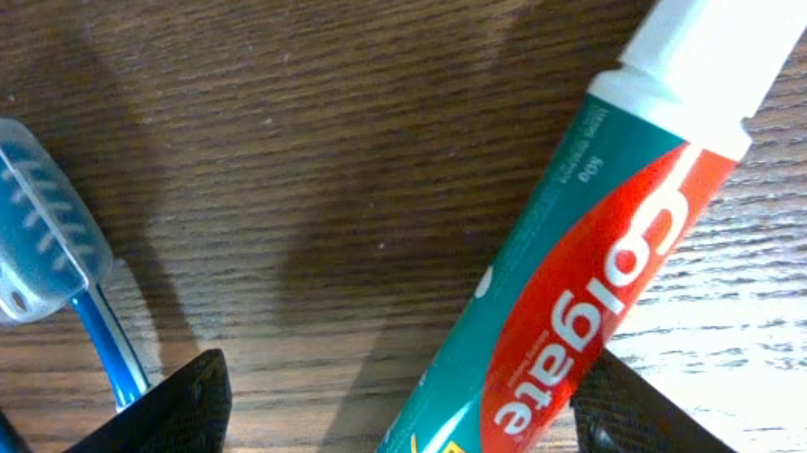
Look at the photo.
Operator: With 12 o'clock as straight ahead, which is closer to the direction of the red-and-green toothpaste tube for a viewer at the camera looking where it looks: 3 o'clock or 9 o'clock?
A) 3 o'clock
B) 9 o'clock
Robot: A) 3 o'clock
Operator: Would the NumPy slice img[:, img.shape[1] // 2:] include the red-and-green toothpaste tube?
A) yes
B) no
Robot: A) yes
